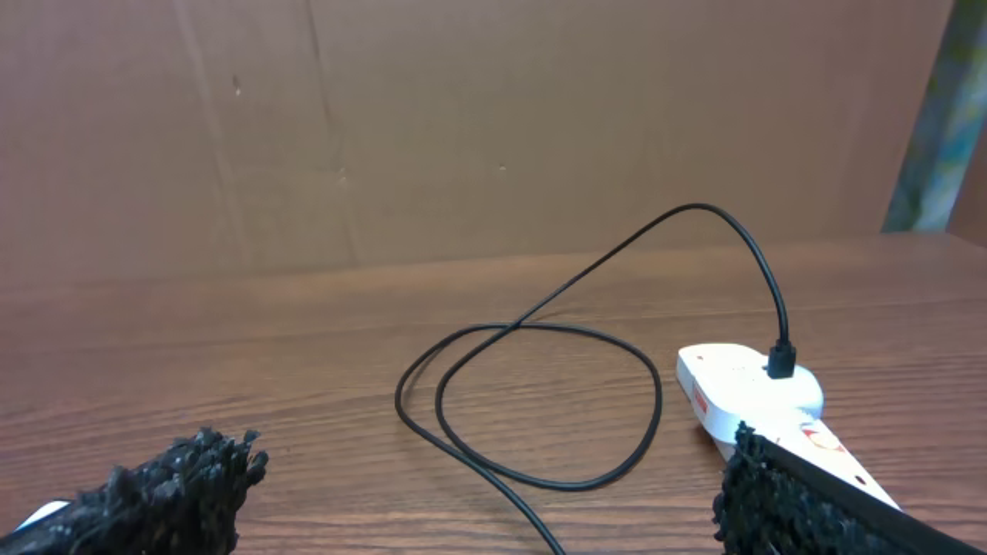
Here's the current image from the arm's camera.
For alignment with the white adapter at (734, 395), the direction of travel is right.
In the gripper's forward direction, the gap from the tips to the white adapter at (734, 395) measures 16.8 cm.
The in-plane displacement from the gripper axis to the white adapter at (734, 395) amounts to 14.5 cm to the right and 11.6 cm down.
